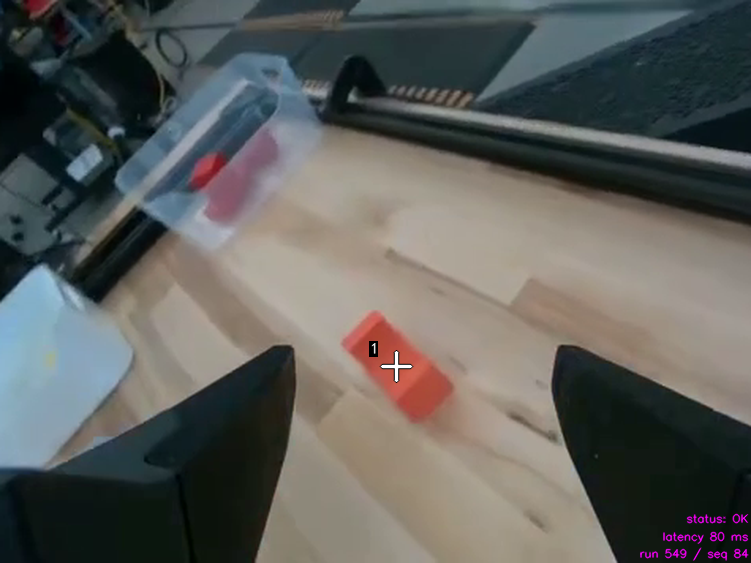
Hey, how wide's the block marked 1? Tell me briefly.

I'd put it at 3.1 cm.

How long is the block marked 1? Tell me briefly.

About 6.7 cm.

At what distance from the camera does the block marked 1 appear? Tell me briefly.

Maybe 30.0 cm.

